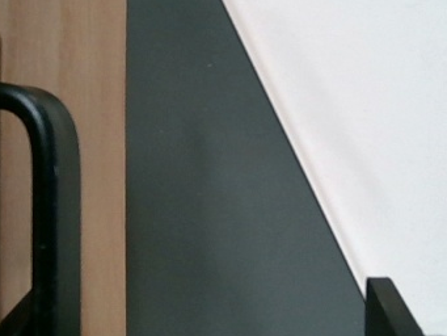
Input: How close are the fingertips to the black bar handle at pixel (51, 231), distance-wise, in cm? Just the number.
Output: 5.5
